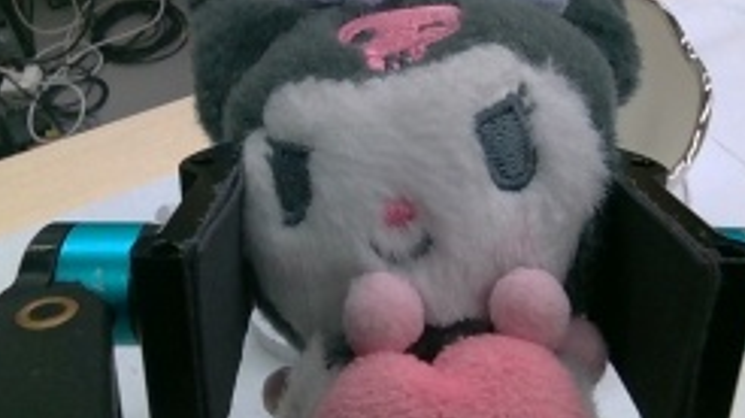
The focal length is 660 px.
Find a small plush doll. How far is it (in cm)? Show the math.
Pixel: (416, 86)
Endpoints: (247, 242), (601, 198)
Size in pixels = √((601 − 247)² + (242 − 198)²) = 357 px
Physical size ≈ 4.8 cm
Depth = focal length × physical size ÷ size in pixels = 660 × 4.8 ÷ 357 = 8.9 cm
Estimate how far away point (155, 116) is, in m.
0.440
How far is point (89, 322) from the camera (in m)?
0.066
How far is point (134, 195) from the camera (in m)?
0.376
